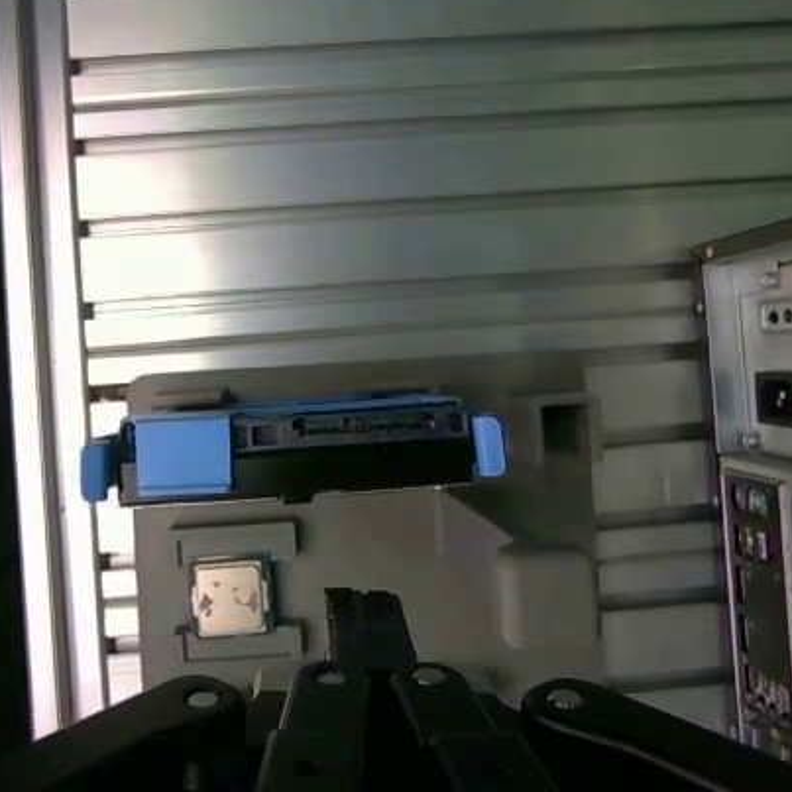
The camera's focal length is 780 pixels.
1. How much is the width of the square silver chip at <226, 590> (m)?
~0.034 meters
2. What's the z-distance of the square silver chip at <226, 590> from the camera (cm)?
~34.9 centimeters
